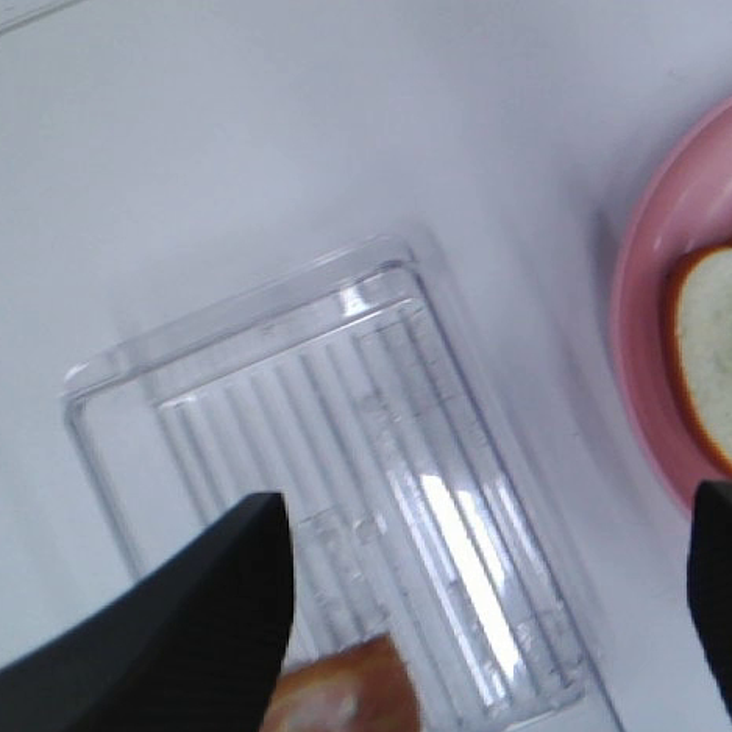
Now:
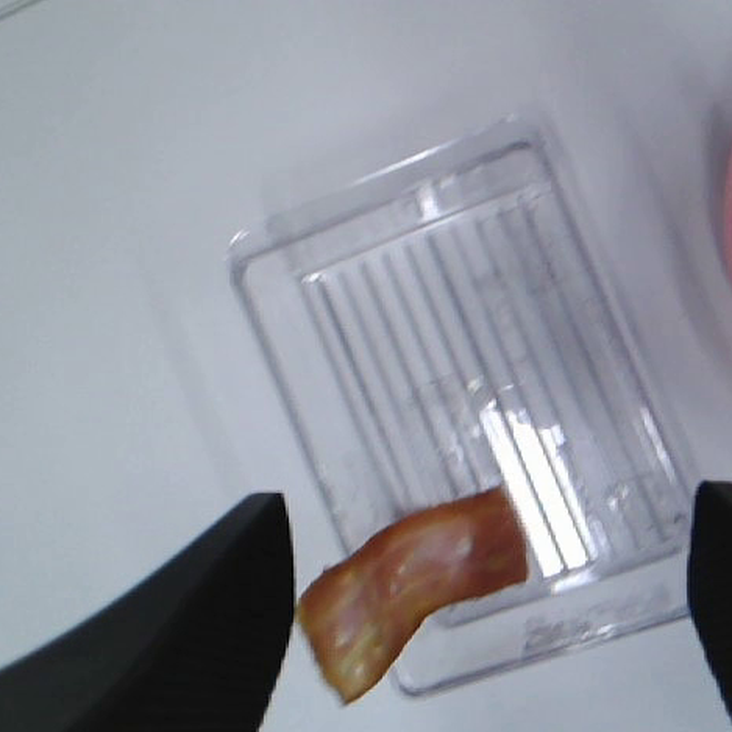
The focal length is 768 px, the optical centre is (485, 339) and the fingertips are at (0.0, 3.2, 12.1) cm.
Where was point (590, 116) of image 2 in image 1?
[470, 226]
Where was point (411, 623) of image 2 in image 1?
out of view
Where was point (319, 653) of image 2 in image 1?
out of view
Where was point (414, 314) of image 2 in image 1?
[287, 441]
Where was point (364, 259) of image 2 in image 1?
[230, 382]
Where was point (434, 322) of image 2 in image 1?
[310, 449]
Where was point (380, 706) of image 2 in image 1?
out of view
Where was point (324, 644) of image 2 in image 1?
out of view
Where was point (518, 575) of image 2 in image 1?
out of view
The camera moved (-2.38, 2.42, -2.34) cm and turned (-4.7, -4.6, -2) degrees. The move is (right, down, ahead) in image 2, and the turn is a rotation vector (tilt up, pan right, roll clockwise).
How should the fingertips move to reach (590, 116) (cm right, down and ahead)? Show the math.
Match in image 1: (470, 226)
Lens distortion: small
With the camera's turn undone = (470, 226) rotated by (4.7, 4.6, 2) degrees = (537, 161)
Parallax in x = 537 − 590 = -53 px
Pixels from centre = 537 − 485 = 52 px
Depth = (focal length × move right − pixels from centre × move ahead) / parallax = (768 × (-2.38) − 52 × (-2.34)) / (-53) = (-1827.84 − (-121.68)) / (-53) = -1706.16 / (-53) = 32.2 cm
Right of the camera = (x − centre x) × depth / focal length = (590 − 485) × 32.2 / 768 = 4.4 cm
Down from the camera = (y − centre y) × depth / focal length = (116 − 339) × 32.2 / 768 = -9.3 cm
From the fingertips = (right, down, depth) − fingertips = (4.4, -9.3, 32.2) − (0.0, 3.2, 12.1) = (4.4, -12.5, 20.1) cm
Between the fingers? no
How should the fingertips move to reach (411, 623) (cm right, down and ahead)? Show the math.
Match in image 1: out of view, so can't triangulate
Depth by eye ≈ 31.8 cm
Right of the camera = (x − centre x) × depth / focal length = (411 − 485) × 31.8 / 768 = -3.1 cm
Down from the camera = (y − centre y) × depth / focal length = (623 − 339) × 31.8 / 768 = 11.8 cm
From the fingertips = (right, down, depth) − fingertips = (-3.1, 11.8, 31.8) − (0.0, 3.2, 12.1) = (-3.1, 8.6, 19.7) cm
Between the fingers? no
